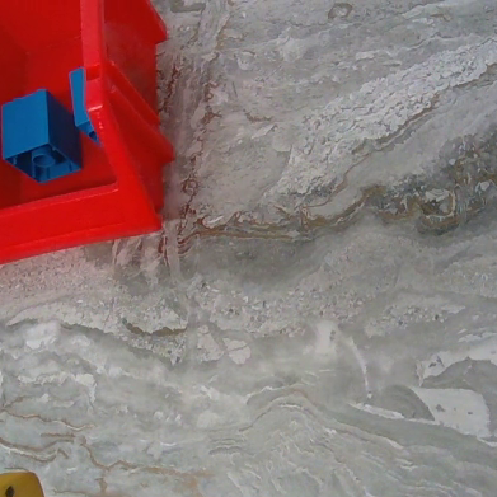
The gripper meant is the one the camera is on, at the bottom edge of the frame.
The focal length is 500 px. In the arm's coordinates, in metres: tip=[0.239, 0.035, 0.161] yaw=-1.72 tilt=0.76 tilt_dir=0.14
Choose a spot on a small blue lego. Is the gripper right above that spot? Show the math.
Small blue lego: at (41, 134)
Spot straight below the gripper: (374, 465)
Gap right in the picture ≈ -0.171 m
Gap up in the picture ≈ 0.184 m
Picture right, in the arm's axes = (cos(yaw), sin(yaw)) = (cos(-1.72), sin(-1.72)) = (-0.149, -0.989)
Picture up, in the arm's axes = (-sin(yaw), cos(yaw)) = (0.989, -0.149)
Move = gap right × picture right + gap up × picture up = -0.171 × (-0.149, -0.989) + 0.184 × (0.989, -0.149) = (0.207, 0.142) m
New position = tip + move = (0.239, 0.035) + (0.207, 0.142) = (0.446, 0.177) m
Distance to move = √(0.207² + 0.142²) = 0.251 m
Lined up (within 0.02 m)? 0.251 ≥ 0.02, so no
